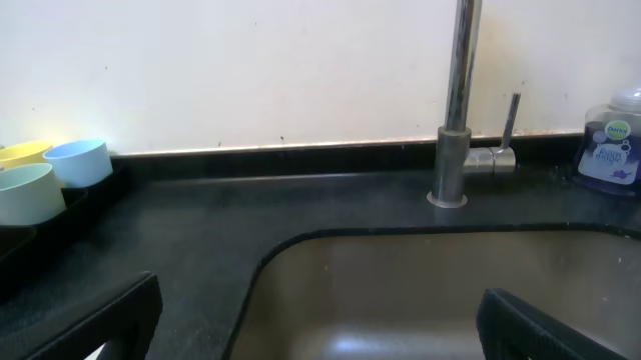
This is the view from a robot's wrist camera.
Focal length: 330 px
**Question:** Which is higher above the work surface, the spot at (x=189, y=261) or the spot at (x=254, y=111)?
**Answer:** spot at (x=254, y=111)

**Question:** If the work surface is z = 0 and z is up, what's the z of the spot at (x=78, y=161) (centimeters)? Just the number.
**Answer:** 7.3

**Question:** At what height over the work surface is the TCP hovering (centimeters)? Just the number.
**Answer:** 16.2

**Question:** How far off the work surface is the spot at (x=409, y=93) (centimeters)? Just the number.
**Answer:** 11.3

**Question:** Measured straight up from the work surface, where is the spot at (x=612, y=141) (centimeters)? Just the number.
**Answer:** 5.7

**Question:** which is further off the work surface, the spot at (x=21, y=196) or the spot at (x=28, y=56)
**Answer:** spot at (x=28, y=56)

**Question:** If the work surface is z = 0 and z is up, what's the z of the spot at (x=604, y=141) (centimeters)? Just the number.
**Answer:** 5.5

